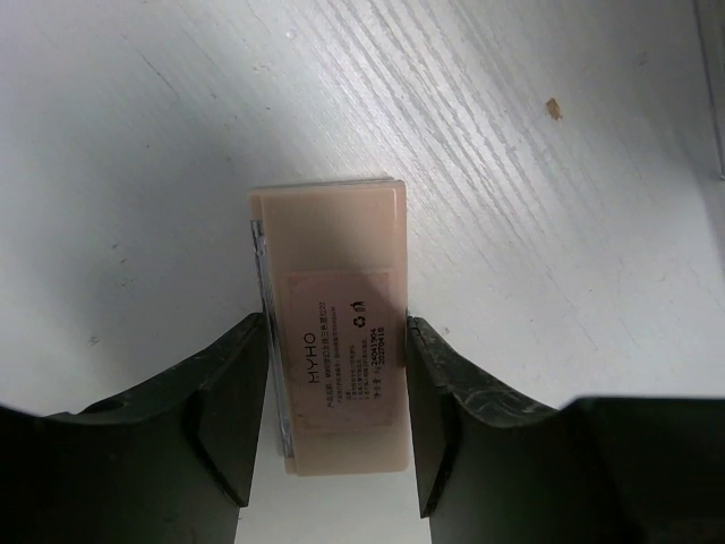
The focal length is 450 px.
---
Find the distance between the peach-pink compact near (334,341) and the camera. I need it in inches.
approximately 5.6 inches
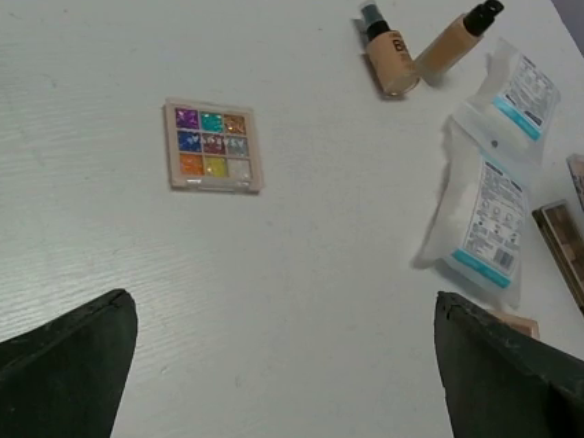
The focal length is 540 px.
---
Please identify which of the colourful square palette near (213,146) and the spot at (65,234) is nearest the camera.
the spot at (65,234)
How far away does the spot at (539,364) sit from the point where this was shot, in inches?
approximately 3.5 inches
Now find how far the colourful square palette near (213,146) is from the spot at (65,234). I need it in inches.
approximately 5.1 inches
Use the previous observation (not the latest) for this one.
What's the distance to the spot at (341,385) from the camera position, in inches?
approximately 5.8 inches
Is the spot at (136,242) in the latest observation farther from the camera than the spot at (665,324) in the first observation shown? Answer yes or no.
yes
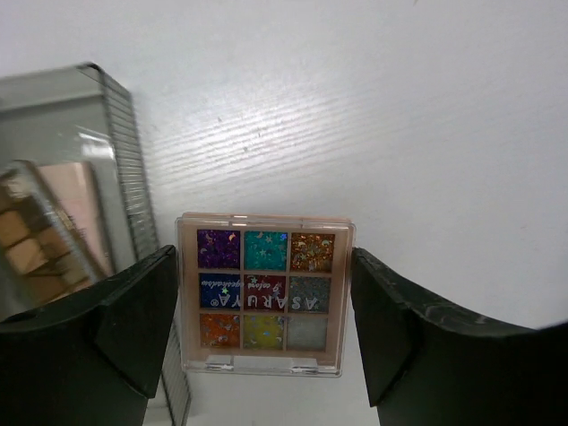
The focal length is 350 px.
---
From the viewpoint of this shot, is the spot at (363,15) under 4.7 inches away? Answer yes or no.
no
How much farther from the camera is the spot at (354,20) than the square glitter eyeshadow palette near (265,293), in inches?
approximately 4.1 inches
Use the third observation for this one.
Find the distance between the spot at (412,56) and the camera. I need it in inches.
approximately 10.2 inches
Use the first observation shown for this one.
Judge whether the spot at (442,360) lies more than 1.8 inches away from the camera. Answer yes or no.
yes
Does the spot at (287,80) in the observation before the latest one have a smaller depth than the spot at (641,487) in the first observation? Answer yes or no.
no
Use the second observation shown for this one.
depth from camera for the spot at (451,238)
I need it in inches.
approximately 17.9 inches
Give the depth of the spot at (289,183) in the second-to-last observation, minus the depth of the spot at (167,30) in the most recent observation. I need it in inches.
7.8 inches
